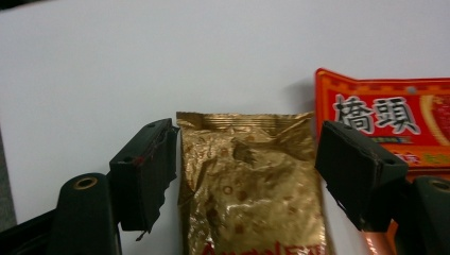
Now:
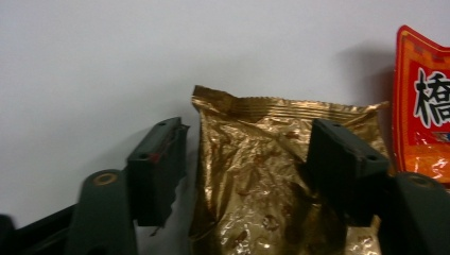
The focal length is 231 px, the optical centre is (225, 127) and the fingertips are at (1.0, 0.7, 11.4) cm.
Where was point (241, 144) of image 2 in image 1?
[212, 146]
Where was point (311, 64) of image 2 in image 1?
[266, 95]
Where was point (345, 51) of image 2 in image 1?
[291, 85]
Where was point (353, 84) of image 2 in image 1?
[297, 107]
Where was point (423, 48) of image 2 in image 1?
[340, 81]
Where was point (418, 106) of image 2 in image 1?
[339, 120]
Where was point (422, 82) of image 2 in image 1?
[341, 103]
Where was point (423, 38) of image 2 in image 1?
[339, 75]
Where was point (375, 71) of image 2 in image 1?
[311, 98]
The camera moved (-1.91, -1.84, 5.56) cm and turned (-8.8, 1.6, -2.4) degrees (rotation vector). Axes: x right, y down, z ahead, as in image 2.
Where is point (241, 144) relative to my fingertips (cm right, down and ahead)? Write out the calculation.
Match in image 1: (212, 146)
Lens distortion: small
With the camera's turn undone = (212, 146) rotated by (8.8, -1.6, 2.4) degrees = (205, 110)
Shift in x = 205 − 241 = -36 px
Pixels from centre = 205 − 225 = -20 px
Depth = (focal length × move right − pixels from centre × move ahead) / shift = (231 × (-1.91) − (-20) × 5.56) / (-36) = (-441.21 − (-111.2)) / (-36) = -330.01 / (-36) = 9.2 cm
Right of the camera = (x − centre x) × depth / focal length = (241 − 225) × 9.2 / 231 = 0.6 cm
Down from the camera = (y − centre y) × depth / focal length = (144 − 127) × 9.2 / 231 = 0.7 cm
From the fingertips = (right, down, depth) − fingertips = (0.6, 0.7, 9.2) − (1.0, 0.7, 11.4) = (-0.4, 0.0, -2.2) cm
Between the fingers? yes
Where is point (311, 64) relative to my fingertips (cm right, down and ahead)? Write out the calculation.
Match in image 1: (266, 95)
Lens distortion: small
With the camera's turn undone = (266, 95) rotated by (8.8, -1.6, 2.4) degrees = (263, 60)
Shift in x = 263 − 311 = -48 px
Pixels from centre = 263 − 225 = 38 px
Depth = (focal length × move right − pixels from centre × move ahead) / shift = (231 × (-1.91) − 38 × 5.56) / (-48) = (-441.21 − 211.28) / (-48) = -652.49 / (-48) = 13.6 cm
Right of the camera = (x − centre x) × depth / focal length = (311 − 225) × 13.6 / 231 = 5.1 cm
Down from the camera = (y − centre y) × depth / focal length = (64 − 127) × 13.6 / 231 = -3.7 cm
From the fingertips = (right, down, depth) − fingertips = (5.1, -3.7, 13.6) − (1.0, 0.7, 11.4) = (4.1, -4.4, 2.2) cm
Between the fingers? no
